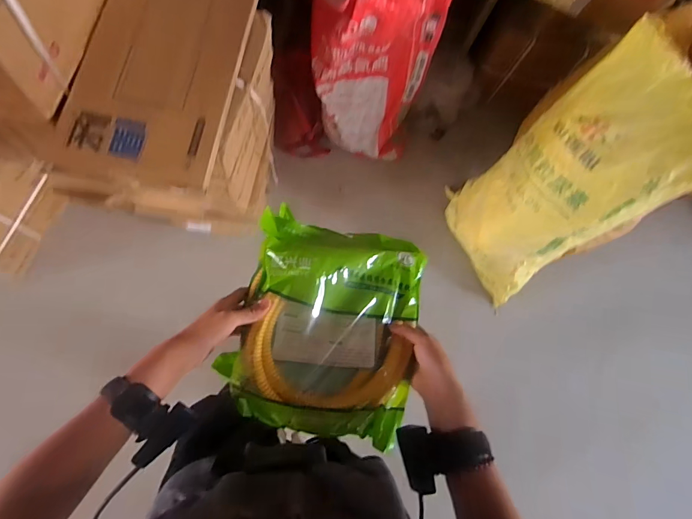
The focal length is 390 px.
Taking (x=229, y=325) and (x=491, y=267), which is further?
(x=491, y=267)

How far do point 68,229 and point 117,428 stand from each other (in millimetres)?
1273

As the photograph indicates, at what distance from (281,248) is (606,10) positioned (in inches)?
60.44

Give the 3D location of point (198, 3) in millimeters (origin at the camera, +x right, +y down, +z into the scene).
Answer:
(-337, -584, 900)

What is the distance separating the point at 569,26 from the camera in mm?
1449

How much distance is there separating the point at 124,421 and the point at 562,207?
1279 mm

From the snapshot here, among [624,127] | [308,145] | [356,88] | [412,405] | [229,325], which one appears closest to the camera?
[229,325]

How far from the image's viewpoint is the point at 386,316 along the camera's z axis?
0.538m

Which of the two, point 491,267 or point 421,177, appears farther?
point 421,177

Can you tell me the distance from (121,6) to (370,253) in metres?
0.834

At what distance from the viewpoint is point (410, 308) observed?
0.554m

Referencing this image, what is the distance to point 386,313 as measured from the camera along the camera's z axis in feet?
1.772

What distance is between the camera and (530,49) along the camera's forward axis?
5.184ft

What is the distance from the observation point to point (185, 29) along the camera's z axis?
2.882 ft

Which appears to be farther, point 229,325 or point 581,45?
point 581,45

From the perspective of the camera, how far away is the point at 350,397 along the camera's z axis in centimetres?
49.4

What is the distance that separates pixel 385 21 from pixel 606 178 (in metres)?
0.771

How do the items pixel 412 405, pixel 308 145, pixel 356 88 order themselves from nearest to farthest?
pixel 412 405
pixel 356 88
pixel 308 145

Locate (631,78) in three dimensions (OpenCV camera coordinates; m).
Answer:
(0.735, -0.468, 1.017)

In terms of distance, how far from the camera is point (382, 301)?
537 mm

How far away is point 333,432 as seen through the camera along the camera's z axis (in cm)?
48.0

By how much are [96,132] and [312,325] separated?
0.633 m

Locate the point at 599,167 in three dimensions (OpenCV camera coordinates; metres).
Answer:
(0.724, -0.263, 1.127)
